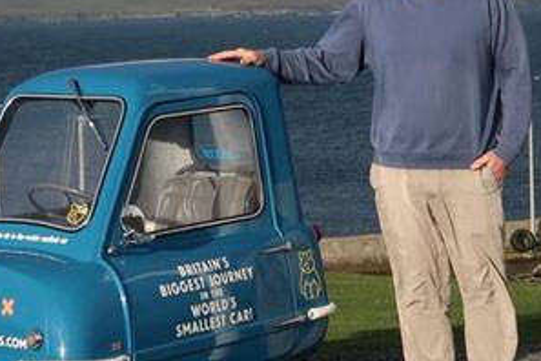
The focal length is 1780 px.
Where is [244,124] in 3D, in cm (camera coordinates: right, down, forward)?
(-13, -27, 877)

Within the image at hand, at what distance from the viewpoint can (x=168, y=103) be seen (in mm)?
8404

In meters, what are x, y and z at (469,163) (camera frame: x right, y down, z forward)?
(0.94, -0.08, 8.42)

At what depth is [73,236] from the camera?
8.07 m

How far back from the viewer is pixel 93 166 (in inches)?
329

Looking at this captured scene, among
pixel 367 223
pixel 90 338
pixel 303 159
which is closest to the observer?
pixel 90 338

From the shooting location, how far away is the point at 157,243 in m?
8.17

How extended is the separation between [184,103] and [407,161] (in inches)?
43.3

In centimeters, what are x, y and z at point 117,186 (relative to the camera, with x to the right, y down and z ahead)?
(-70, 3, 811)

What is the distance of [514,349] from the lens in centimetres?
856

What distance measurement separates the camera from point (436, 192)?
8515 mm

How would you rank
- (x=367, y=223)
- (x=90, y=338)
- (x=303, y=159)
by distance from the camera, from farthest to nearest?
(x=303, y=159) → (x=367, y=223) → (x=90, y=338)

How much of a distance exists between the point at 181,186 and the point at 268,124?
0.61 metres

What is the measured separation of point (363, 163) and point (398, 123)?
198 feet

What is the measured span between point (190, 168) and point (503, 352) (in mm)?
1742

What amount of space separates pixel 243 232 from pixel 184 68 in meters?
0.85

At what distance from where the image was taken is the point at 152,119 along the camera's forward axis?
8.31m

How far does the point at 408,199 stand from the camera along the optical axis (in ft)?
28.1

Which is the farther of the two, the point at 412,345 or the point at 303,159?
the point at 303,159

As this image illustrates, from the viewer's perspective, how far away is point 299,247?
8825mm

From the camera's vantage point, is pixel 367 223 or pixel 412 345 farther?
pixel 367 223

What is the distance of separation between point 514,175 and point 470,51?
5766 centimetres

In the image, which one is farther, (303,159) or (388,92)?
(303,159)
